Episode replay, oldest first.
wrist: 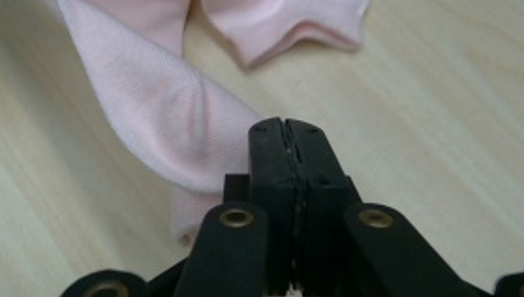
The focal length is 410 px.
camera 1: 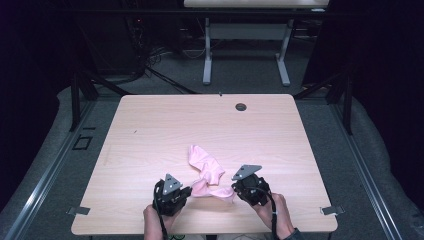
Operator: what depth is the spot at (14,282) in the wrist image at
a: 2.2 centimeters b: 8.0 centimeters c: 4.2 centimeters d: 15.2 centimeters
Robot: d
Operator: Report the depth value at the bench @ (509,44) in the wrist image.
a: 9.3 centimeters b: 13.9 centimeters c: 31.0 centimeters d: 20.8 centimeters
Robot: d
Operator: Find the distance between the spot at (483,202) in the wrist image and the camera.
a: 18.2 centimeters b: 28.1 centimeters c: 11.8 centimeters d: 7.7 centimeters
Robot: a
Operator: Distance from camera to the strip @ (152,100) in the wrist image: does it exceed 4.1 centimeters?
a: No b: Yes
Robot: b
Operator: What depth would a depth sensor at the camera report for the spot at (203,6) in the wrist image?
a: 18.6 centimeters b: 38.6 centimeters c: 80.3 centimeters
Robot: a
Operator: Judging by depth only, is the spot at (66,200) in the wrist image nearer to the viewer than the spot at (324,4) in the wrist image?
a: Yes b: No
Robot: a
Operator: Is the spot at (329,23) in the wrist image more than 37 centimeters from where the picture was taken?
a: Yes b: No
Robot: b
